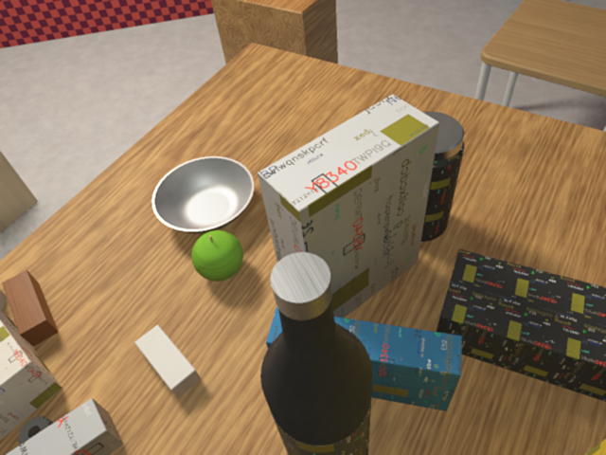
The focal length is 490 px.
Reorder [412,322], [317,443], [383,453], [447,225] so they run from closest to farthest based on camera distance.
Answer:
1. [317,443]
2. [383,453]
3. [412,322]
4. [447,225]

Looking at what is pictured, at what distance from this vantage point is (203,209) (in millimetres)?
685

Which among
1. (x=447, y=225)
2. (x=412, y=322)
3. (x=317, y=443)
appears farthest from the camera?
(x=447, y=225)

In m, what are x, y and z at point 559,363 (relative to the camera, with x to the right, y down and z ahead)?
(0.242, 0.129, 0.460)

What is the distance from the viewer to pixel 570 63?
4.522 ft

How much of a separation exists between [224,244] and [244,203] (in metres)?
0.105

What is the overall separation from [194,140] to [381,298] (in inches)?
16.17

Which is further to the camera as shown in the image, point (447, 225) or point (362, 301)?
point (447, 225)

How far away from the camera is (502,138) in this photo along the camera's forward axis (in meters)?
0.729

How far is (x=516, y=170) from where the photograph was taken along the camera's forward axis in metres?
0.686

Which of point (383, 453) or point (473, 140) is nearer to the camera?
point (383, 453)

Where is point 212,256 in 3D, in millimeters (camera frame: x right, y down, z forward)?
(-106, 34, 569)

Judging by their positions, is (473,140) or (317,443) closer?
(317,443)

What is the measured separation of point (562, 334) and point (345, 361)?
0.903ft

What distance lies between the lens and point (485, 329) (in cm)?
46.9

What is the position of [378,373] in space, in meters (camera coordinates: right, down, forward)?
(0.070, 0.134, 0.450)

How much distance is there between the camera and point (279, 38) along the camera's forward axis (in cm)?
159.1

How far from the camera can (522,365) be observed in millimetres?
489

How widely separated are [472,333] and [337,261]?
153 mm

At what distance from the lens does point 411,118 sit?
1.450 ft

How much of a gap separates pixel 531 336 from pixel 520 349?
0.058 feet

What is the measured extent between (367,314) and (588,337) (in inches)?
8.66

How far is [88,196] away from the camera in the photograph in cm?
72.9
